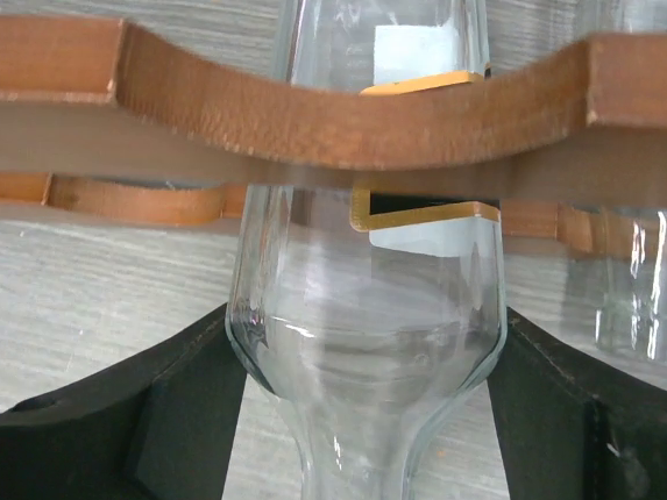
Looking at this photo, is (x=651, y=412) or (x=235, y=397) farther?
(x=235, y=397)

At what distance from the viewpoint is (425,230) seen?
11.7cm

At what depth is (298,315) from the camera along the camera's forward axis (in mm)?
123

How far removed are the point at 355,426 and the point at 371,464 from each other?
0.01 meters

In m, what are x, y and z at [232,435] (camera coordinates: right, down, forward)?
(-0.026, 0.048, 0.132)

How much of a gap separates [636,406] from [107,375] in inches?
3.48

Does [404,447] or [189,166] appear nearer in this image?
[189,166]

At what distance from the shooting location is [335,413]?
0.405ft

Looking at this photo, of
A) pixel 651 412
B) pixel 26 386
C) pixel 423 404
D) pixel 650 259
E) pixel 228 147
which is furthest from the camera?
pixel 26 386

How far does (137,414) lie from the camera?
0.08m

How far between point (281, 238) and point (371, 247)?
0.02m

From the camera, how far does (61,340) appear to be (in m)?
0.24

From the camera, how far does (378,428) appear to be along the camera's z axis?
123mm

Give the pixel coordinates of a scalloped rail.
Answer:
(353, 119)

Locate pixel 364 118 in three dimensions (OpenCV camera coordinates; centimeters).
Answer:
(0.6, -2.4, 9.3)

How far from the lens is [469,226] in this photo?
117mm

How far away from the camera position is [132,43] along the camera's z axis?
8.6cm

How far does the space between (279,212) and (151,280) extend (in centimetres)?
13.3
